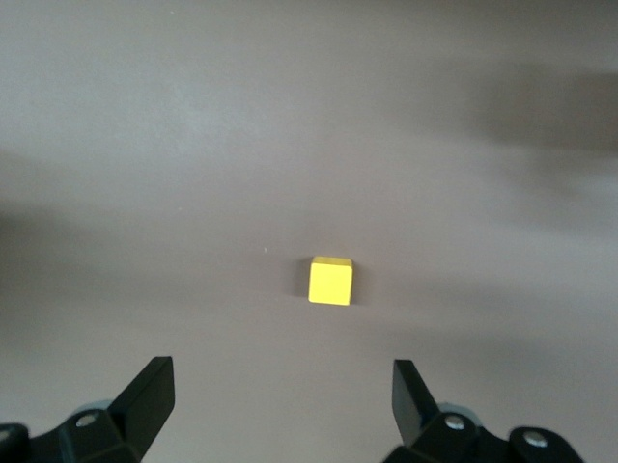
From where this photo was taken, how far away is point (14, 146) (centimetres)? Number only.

52.4

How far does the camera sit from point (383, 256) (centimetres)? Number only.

49.1

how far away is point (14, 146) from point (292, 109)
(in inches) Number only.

15.8

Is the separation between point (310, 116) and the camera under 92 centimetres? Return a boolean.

true

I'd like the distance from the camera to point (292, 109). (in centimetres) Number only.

47.9

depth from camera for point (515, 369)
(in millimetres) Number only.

491

